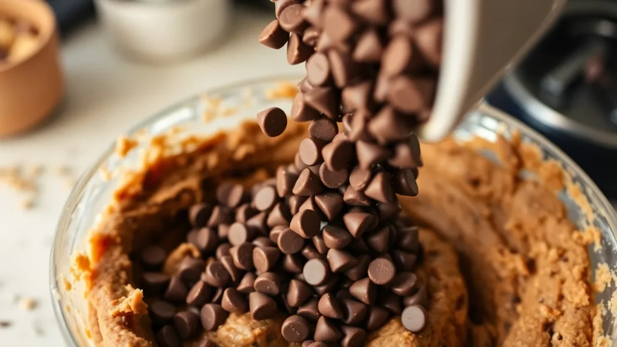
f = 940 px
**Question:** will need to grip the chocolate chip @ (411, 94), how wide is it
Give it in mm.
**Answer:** 12 millimeters.

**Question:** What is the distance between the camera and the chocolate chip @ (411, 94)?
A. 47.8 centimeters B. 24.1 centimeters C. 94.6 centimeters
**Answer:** B.

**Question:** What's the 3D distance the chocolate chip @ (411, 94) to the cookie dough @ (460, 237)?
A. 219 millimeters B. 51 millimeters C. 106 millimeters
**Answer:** C.

